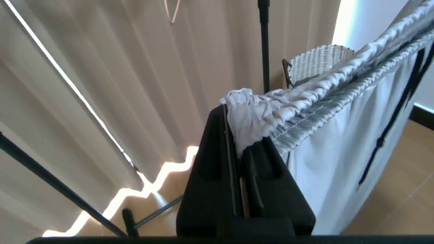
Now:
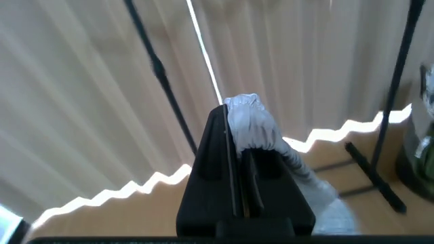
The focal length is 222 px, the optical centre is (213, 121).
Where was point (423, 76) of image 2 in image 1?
[285, 69]
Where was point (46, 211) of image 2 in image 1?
out of view
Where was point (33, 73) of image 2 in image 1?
out of view
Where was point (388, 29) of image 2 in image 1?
[252, 33]
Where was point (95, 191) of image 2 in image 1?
out of view
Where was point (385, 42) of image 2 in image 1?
[254, 45]
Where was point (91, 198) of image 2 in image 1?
out of view
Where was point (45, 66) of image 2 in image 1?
out of view
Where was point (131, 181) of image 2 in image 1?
out of view
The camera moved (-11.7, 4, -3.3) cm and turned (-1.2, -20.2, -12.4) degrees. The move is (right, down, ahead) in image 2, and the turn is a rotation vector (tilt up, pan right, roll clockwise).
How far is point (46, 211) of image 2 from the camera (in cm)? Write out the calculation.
Same point in image 1: out of view, so can't triangulate
Estimated depth: about 133.4 cm
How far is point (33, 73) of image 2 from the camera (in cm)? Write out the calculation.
Same point in image 1: out of view, so can't triangulate
Estimated depth: about 79.7 cm
